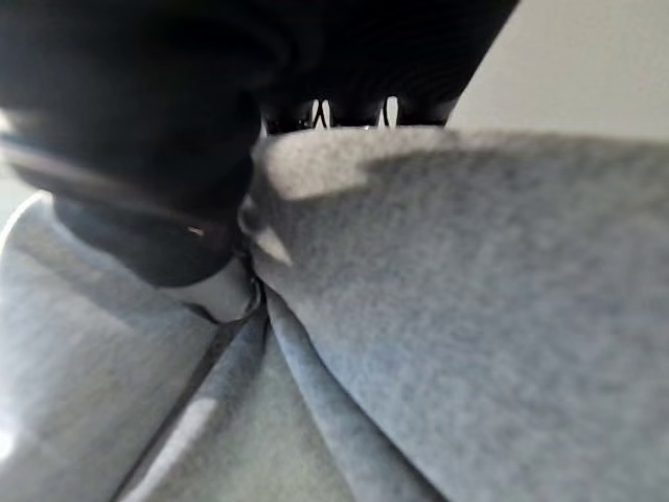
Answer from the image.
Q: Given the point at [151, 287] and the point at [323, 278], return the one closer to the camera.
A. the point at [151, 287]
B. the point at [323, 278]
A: B. the point at [323, 278]
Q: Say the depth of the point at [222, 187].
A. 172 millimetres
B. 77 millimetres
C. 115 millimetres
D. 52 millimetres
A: B. 77 millimetres
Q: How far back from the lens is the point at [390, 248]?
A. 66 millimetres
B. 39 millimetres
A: A. 66 millimetres
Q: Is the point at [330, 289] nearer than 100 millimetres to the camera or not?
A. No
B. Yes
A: B. Yes
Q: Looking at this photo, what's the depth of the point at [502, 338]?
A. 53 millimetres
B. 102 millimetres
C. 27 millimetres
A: A. 53 millimetres
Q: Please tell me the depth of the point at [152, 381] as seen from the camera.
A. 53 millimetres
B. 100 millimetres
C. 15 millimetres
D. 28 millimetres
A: B. 100 millimetres
